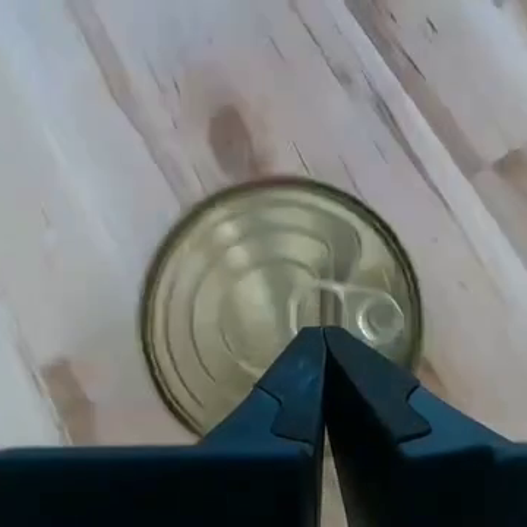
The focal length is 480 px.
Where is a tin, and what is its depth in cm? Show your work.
Pixel: (281, 261)
Opposite edges: (141, 334), (405, 251)
Size in pixels = √((405 - 141)² + (334 - 251)²) = 277 px
Real size ≈ 10.2 cm
Distance from the camera = focal length × real size / size in pixels = 480 × 10.2 / 277 = 17.7 cm
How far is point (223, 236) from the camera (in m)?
0.18
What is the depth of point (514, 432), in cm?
15.4
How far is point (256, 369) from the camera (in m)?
0.17
